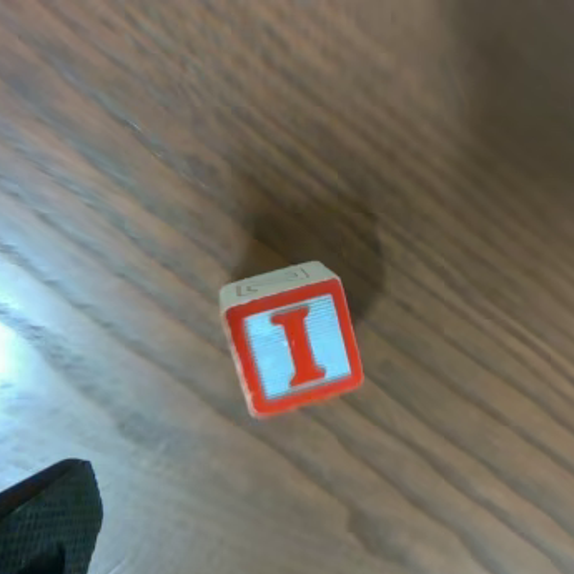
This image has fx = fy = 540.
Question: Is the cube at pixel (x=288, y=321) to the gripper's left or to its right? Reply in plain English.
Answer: The lateral correction needed for the cube at pixel (x=288, y=321) is to the left.

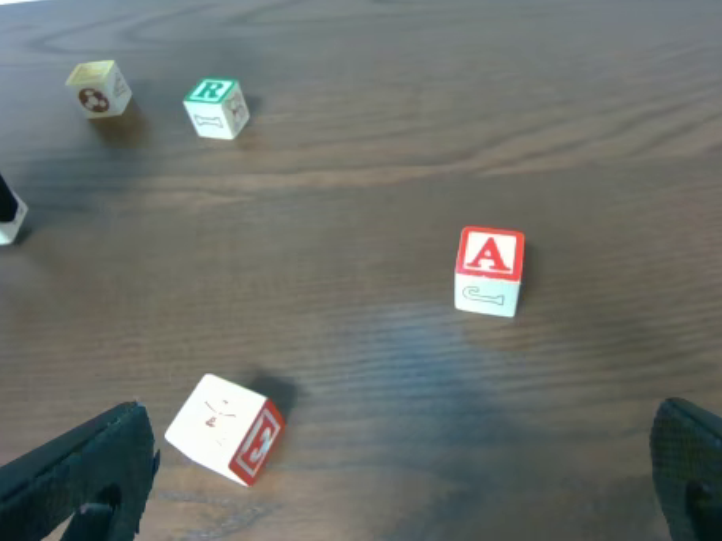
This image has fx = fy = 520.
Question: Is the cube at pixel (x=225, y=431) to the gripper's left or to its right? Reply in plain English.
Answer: The lateral correction needed for the cube at pixel (x=225, y=431) is to the left.

